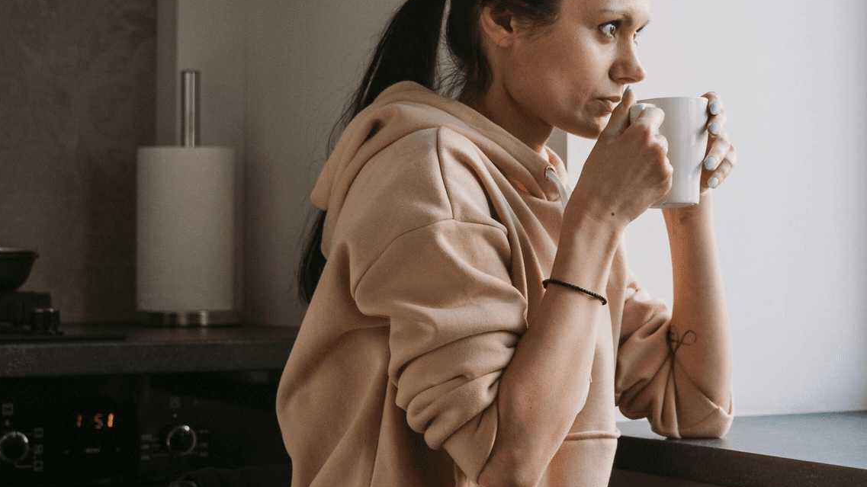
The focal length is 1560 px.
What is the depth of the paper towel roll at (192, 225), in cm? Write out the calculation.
Edges: (187, 146), (187, 325)
True size ≈ 28.1 cm
Size in pixels = 325 - 146 = 179 px
Distance from the camera = focal length × true size / size in pixels = 1560 × 28.1 / 179 = 244.9 cm
